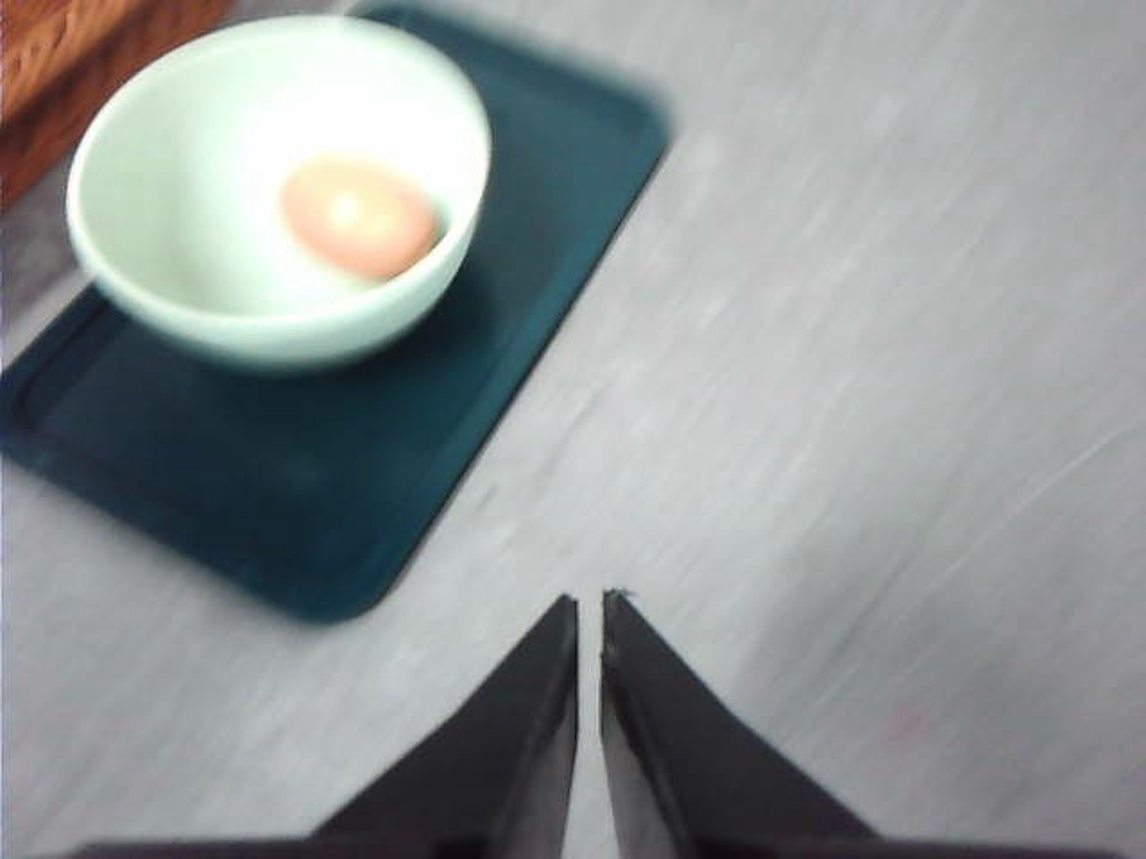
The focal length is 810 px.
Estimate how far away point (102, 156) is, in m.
0.25
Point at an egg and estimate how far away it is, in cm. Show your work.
Pixel: (351, 210)
Opposite edges: (337, 266), (378, 164)
Size in the image = sqrt((378 - 337)^2 + (266 - 164)^2) = 110 px
Real size: about 4.0 cm
Depth = focal length * real size / size in the image = 810 * 4.0 / 110 = 29.5 cm
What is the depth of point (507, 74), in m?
0.38
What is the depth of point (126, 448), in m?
0.28
